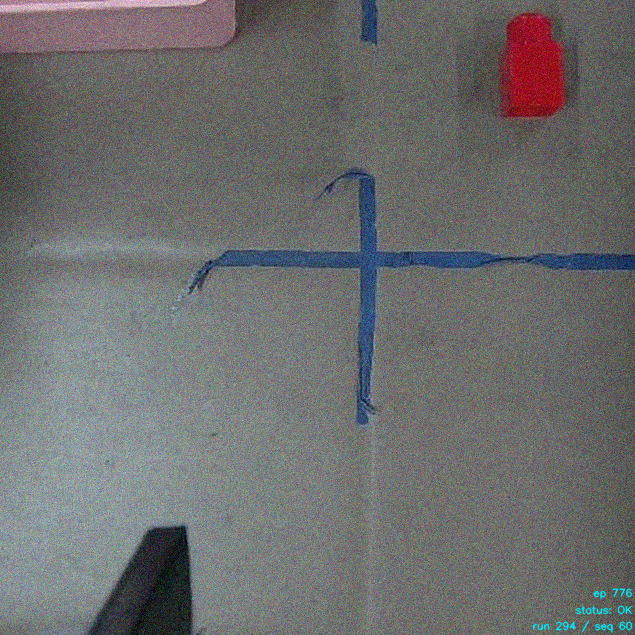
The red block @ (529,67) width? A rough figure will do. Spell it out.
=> Four centimetres.
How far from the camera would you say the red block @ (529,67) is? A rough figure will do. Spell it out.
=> Forty-four centimetres.
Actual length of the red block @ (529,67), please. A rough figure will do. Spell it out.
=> Six centimetres.
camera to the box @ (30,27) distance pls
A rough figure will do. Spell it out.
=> Forty centimetres.
